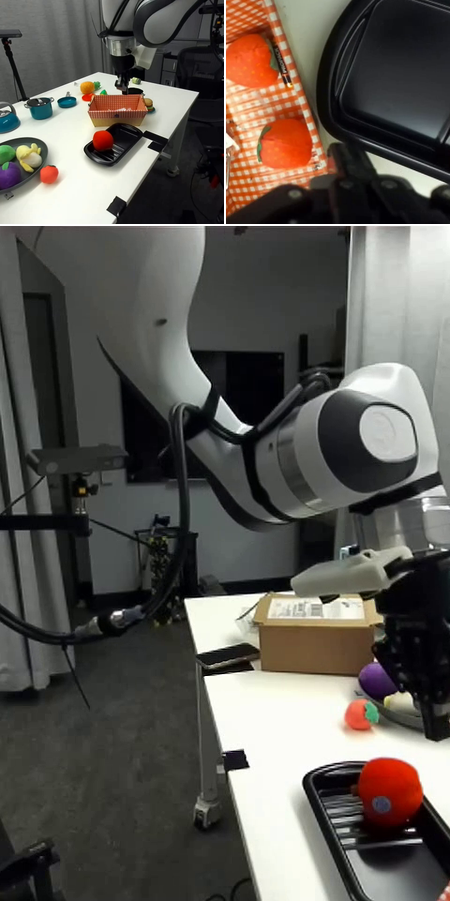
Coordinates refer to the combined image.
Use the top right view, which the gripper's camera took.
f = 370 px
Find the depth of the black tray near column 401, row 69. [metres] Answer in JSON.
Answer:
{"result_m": 0.354}
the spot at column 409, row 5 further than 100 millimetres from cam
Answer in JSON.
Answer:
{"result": true}
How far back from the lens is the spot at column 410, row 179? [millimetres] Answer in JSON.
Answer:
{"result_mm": 390}
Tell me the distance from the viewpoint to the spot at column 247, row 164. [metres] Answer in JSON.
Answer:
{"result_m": 0.413}
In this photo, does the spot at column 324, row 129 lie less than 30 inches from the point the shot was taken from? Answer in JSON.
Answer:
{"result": true}
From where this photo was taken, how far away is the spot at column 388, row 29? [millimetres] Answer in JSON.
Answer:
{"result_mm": 342}
